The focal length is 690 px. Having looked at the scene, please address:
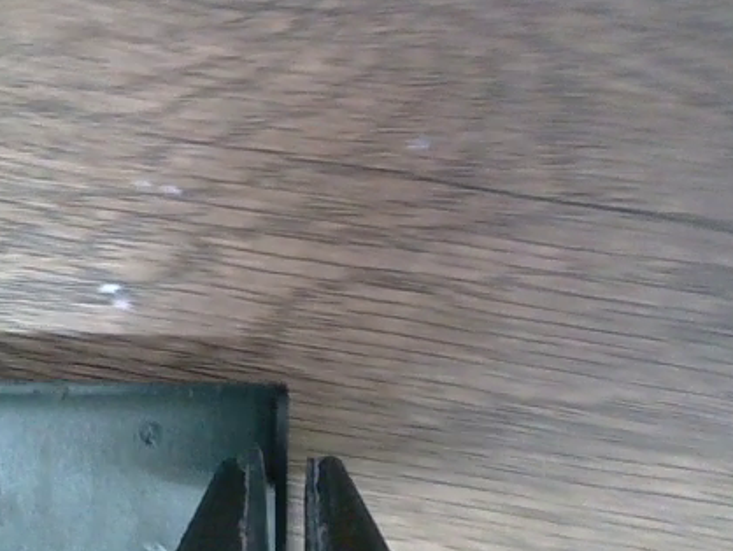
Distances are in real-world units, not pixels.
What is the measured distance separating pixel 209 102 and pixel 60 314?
39 mm

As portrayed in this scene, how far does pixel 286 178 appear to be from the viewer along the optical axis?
99 millimetres

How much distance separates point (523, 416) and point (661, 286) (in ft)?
0.095

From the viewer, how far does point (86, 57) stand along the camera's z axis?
93 mm

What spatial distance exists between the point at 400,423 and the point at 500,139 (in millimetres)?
46

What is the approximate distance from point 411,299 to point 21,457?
6.3cm

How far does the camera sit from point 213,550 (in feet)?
0.218

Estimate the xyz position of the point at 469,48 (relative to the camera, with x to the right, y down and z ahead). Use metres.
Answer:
(0.015, -0.033, 0.098)

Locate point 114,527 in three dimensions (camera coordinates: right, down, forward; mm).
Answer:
(-39, 39, 102)

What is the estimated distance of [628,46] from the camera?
101 mm

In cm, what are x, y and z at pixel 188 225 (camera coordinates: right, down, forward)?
(-2.6, -0.7, 9.9)

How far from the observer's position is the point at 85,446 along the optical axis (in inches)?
3.93

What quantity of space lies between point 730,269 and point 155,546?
98 millimetres

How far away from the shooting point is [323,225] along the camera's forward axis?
0.101 meters

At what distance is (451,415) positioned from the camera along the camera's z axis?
109 millimetres

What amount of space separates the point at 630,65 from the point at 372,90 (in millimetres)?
38

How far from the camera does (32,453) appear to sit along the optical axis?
0.325 ft

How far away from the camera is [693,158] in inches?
4.13
